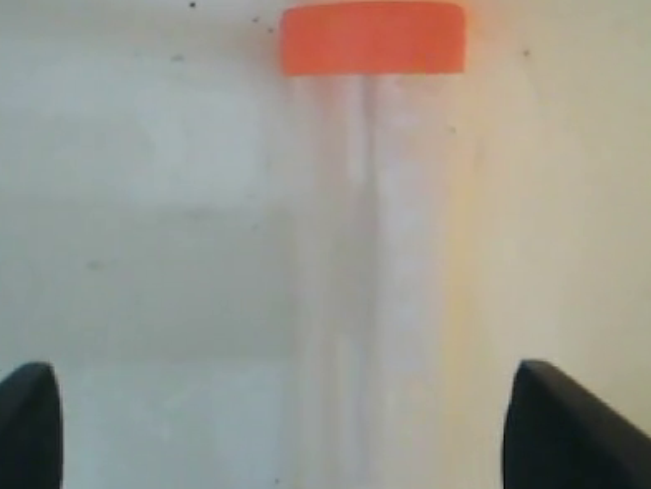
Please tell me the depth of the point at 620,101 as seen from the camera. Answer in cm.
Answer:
About 12 centimeters
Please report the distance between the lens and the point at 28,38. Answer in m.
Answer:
About 0.15 meters
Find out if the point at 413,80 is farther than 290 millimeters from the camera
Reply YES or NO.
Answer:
NO
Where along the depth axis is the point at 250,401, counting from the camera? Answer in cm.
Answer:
About 17 centimeters
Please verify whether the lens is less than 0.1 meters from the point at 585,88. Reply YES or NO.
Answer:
NO
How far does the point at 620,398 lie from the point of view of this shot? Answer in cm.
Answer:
About 13 centimeters
